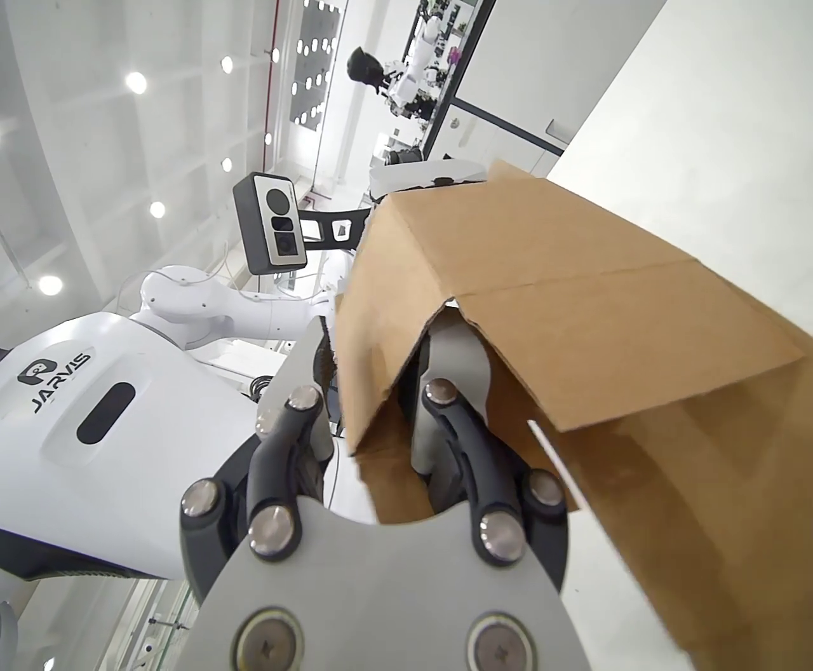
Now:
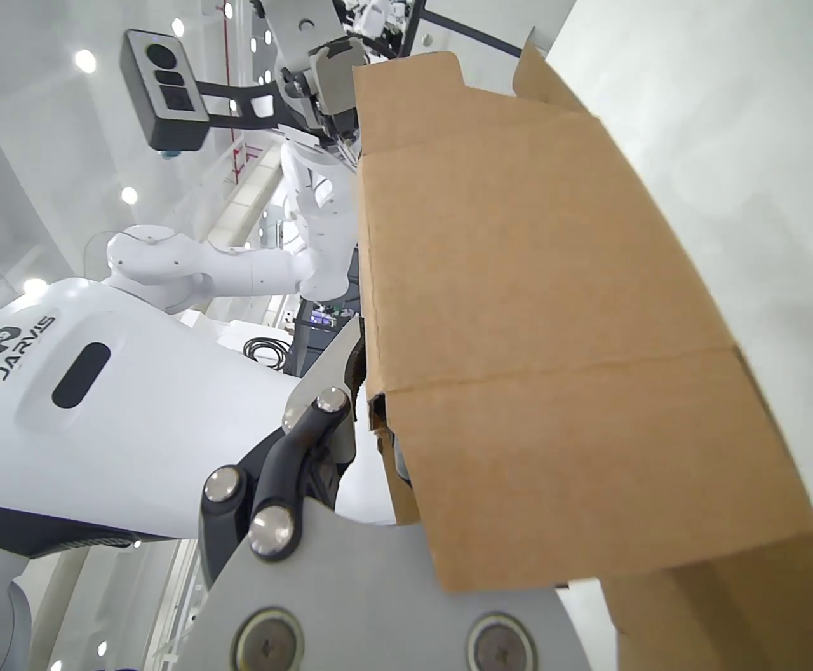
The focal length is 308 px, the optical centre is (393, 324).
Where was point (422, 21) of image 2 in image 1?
[451, 107]
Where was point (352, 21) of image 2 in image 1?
[388, 85]
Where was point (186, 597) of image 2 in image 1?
[143, 625]
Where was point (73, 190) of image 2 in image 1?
[104, 200]
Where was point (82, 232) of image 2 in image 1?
[105, 240]
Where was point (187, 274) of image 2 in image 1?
[212, 315]
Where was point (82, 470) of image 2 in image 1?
[93, 505]
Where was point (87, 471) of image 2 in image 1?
[97, 506]
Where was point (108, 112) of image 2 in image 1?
[150, 133]
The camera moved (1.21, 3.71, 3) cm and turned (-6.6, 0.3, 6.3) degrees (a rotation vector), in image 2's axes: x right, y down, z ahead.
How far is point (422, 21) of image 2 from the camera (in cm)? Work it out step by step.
Same point in image 1: (451, 107)
Lens distortion: too large to triangulate
Depth by eye ~ 61.0 cm
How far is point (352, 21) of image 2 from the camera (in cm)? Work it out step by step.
Same point in image 1: (388, 85)
Lens distortion: too large to triangulate
Depth by eye ~ 161.7 cm
